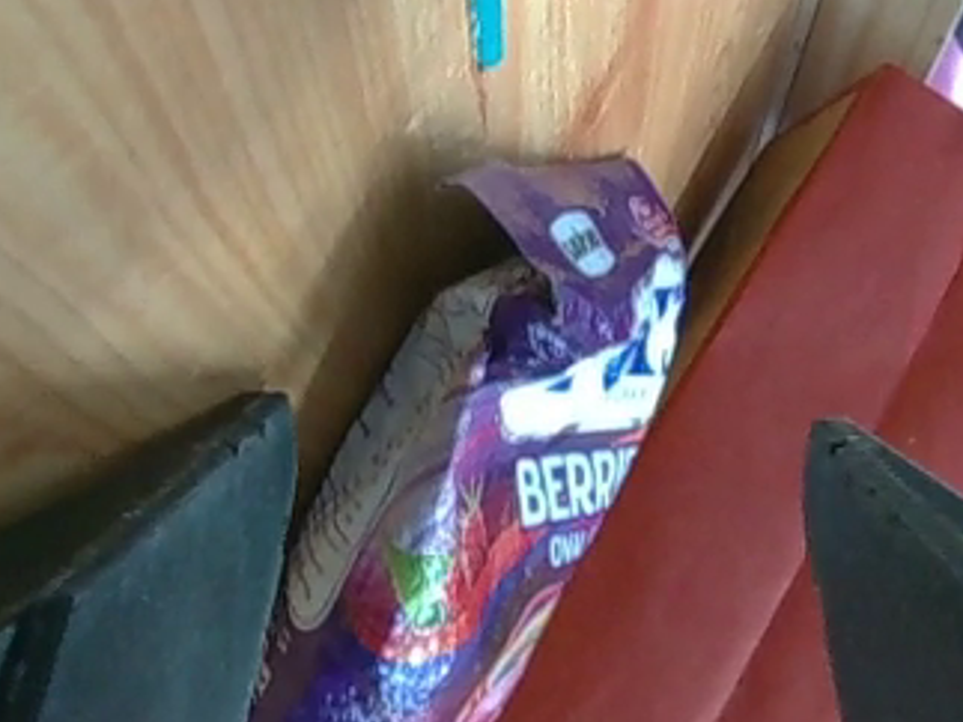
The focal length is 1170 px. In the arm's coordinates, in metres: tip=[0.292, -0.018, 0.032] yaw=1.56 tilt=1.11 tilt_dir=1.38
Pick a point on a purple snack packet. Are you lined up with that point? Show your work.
Purple snack packet: pixel (481, 463)
Spot straight below the gripper: (466, 388)
Offset right in the image ≈ -0.004 m
Offset up in the image ≈ -0.014 m
Image right, in the arm's axes = (cos(yaw), sin(yaw)) = (cos(1.56), sin(1.56)) = (0.011, 1.000)
Image up, in the arm's axes = (-sin(yaw), cos(yaw)) = (-1.000, 0.011)
Move = offset right × image right + offset up × image up = -0.004 × (0.011, 1.000) + (-0.014) × (-1.000, 0.011) = (0.014, -0.004) m
New position = tip + move = (0.292, -0.018) + (0.014, -0.004) = (0.306, -0.022) m
Distance to move = √(0.014² + (-0.004)²) = 0.015 m
Lined up (within 0.02 m)? 0.015 < 0.02, so yes
